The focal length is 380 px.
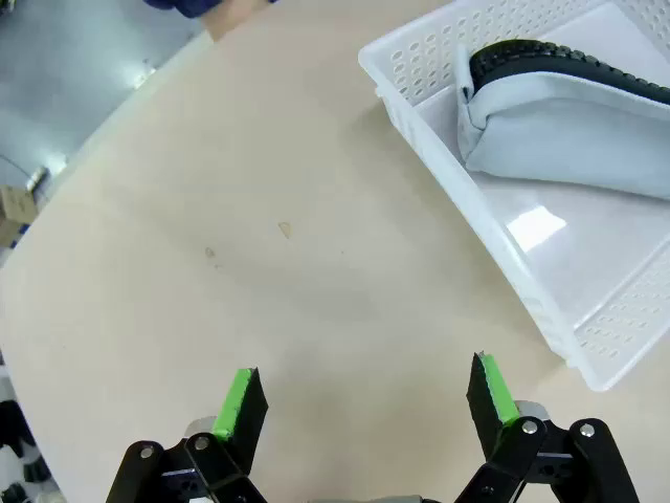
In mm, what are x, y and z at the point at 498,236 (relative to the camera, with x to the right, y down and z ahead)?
(77, -10, 167)

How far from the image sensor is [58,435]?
279 mm

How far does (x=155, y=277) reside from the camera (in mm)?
276

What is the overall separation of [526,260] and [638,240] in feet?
0.45

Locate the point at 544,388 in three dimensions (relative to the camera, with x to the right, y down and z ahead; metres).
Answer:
(0.138, 0.086, 0.214)

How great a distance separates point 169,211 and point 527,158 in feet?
0.86

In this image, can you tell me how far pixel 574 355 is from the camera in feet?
0.50

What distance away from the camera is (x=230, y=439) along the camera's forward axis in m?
0.10

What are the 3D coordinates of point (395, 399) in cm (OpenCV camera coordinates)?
(3.9, 9.2, 23.2)

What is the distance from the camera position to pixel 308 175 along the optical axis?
0.26 meters

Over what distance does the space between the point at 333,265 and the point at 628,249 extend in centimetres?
21.1

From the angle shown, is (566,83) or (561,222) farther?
(561,222)

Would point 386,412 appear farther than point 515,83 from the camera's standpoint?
Yes

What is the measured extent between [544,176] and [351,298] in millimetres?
151

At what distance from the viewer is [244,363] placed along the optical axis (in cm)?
25.4

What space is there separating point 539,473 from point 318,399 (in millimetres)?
178

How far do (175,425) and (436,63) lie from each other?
32.0 centimetres

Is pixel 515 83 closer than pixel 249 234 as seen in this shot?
Yes

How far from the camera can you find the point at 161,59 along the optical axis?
49.91 inches

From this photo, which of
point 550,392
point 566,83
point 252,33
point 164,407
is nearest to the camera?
point 566,83

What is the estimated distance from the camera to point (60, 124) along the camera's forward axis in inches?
45.72

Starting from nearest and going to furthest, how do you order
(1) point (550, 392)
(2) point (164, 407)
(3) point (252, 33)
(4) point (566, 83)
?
(4) point (566, 83), (1) point (550, 392), (2) point (164, 407), (3) point (252, 33)

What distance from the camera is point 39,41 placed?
0.81 m
